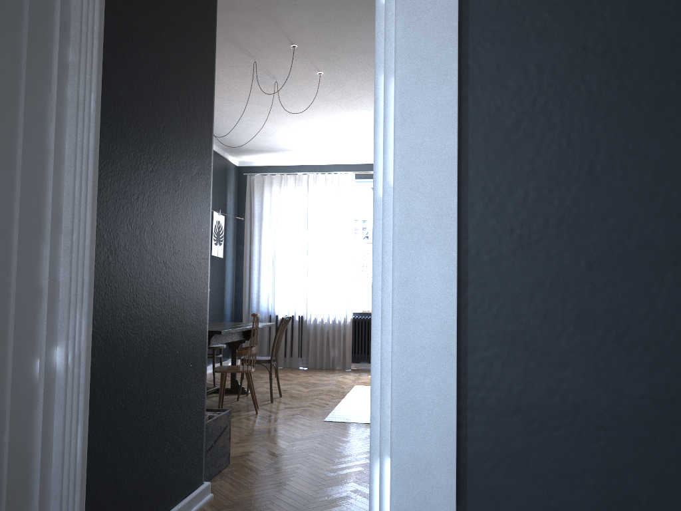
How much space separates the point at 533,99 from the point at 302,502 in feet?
8.50

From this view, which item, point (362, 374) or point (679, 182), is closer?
point (679, 182)

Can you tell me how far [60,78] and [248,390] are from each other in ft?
14.9

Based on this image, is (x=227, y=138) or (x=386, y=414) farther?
(x=227, y=138)

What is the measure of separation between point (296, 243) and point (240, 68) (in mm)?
3556

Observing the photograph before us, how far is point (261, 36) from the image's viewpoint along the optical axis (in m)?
4.55

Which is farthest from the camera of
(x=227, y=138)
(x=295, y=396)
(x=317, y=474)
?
(x=227, y=138)

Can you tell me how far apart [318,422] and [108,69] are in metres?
3.37

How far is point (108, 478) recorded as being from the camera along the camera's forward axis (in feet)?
6.71

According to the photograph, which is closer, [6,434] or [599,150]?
[599,150]

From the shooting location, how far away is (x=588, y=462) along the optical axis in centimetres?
67

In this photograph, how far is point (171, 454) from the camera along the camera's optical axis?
2.55 m

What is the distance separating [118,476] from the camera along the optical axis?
6.92 feet

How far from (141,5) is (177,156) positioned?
61cm

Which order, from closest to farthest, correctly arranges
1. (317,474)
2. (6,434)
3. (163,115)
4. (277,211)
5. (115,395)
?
(6,434), (115,395), (163,115), (317,474), (277,211)

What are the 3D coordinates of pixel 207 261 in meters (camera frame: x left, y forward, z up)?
(0.66, 2.93, 0.02)

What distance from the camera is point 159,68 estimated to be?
2.41 m

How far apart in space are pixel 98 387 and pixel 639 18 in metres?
1.88

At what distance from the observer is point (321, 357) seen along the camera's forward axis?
27.2 feet

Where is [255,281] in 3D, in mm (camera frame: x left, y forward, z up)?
(1228, 8542, -234)

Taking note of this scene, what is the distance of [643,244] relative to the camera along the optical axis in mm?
676

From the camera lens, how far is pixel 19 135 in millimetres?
1641

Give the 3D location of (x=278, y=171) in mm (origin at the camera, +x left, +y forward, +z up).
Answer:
(910, 8727, 1385)
